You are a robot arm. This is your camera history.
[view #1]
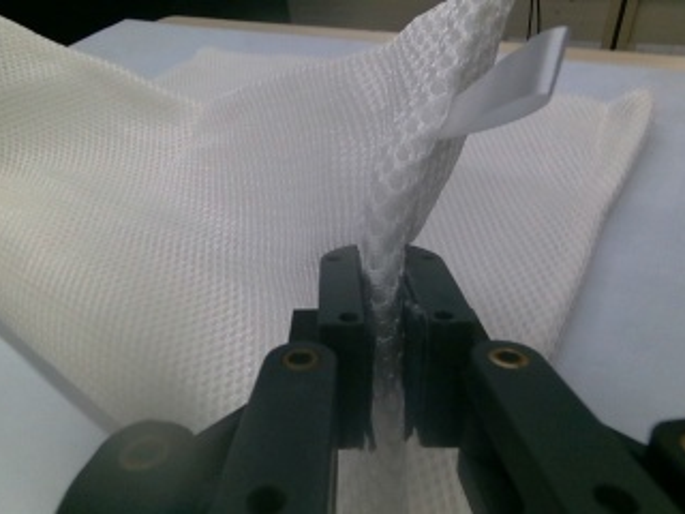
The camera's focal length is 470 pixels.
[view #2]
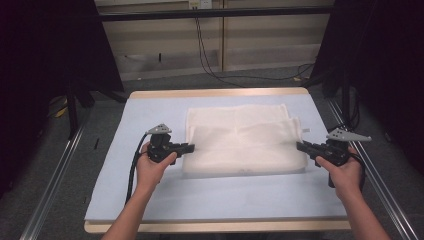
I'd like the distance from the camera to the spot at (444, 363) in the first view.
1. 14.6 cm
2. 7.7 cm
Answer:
2
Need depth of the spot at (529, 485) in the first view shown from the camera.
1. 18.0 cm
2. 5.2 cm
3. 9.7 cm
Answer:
2
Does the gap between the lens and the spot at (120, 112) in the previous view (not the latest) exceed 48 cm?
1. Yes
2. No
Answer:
2
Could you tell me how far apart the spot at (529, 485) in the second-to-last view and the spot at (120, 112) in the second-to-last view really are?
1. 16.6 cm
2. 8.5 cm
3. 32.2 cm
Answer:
3
